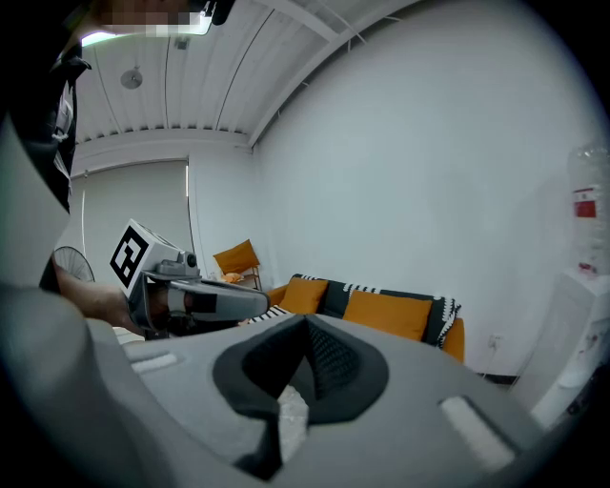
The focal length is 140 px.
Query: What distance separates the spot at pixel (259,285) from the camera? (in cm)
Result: 188.6 cm
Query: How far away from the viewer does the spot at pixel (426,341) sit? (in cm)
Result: 57.8 cm
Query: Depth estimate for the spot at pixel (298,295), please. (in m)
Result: 1.286 m
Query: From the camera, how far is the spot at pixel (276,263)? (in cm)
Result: 184.0 cm
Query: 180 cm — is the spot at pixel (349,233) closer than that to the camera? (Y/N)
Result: Y
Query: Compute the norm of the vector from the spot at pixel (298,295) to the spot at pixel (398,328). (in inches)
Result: 34.1 in
